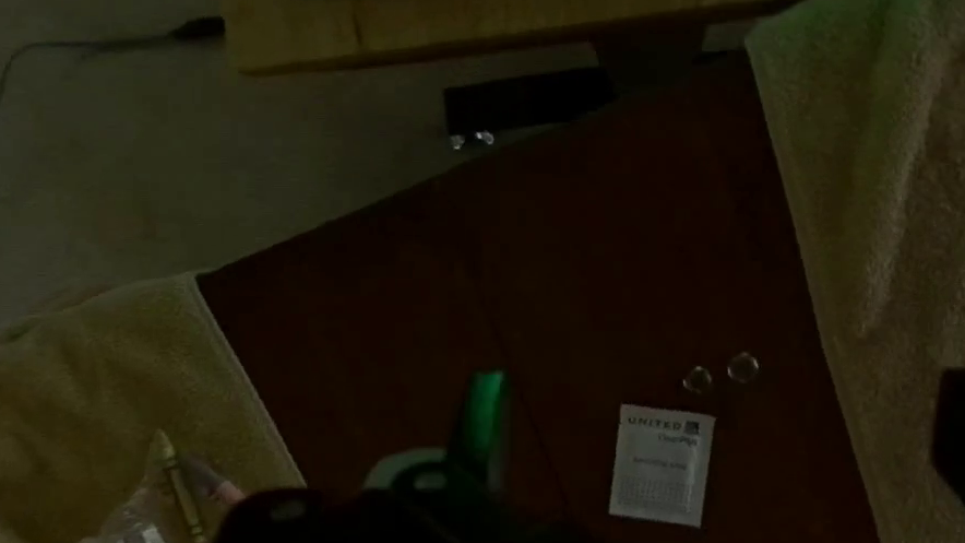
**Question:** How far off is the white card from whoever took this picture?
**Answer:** Approx. 54.9 centimeters.

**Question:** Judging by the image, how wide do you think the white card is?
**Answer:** Approx. 6.3 centimeters.

